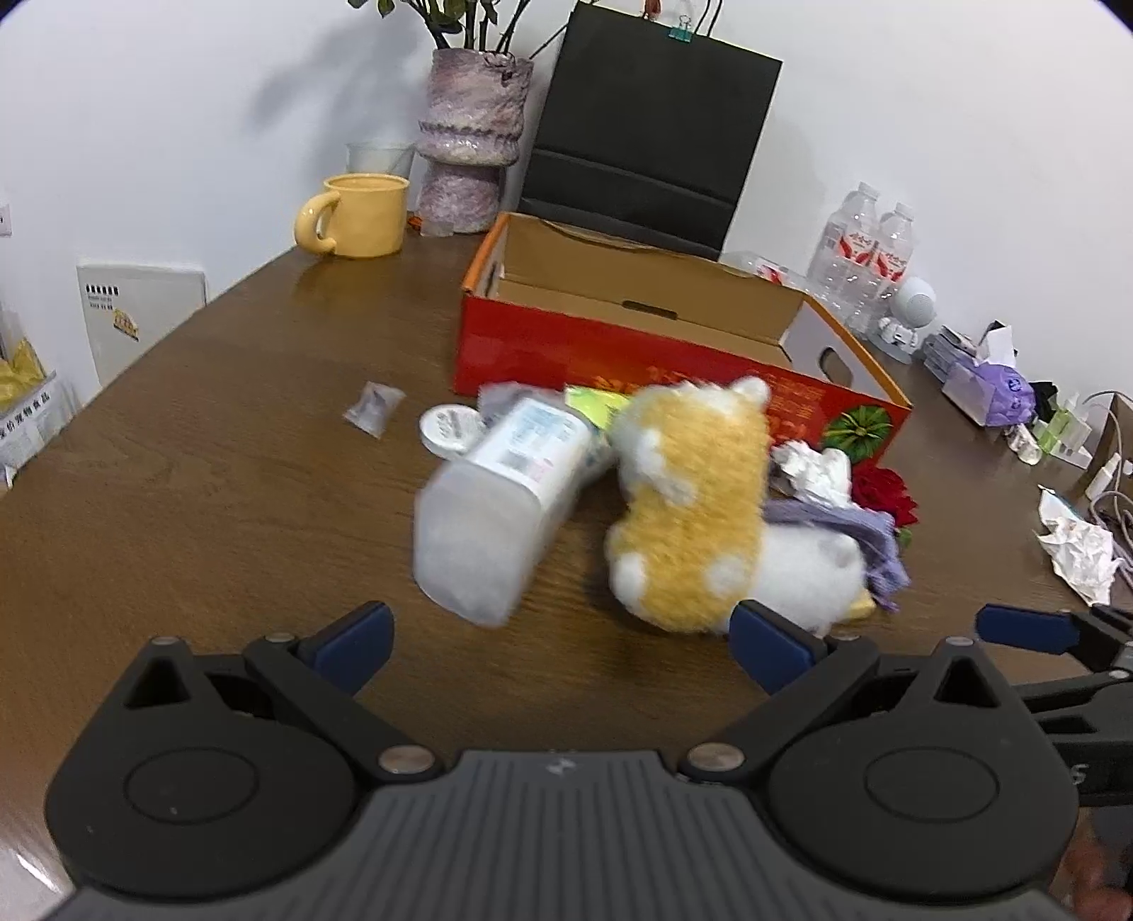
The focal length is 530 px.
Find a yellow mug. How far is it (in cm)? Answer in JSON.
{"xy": [363, 225], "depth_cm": 47.1}
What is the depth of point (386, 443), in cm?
28.5
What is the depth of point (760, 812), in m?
0.05
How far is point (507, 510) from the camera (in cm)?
18.1
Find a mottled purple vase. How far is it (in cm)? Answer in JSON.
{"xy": [478, 94], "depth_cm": 48.7}
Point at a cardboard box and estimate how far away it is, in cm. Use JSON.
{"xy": [733, 324], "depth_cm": 52.7}
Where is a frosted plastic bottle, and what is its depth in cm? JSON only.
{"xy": [489, 513], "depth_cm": 18.1}
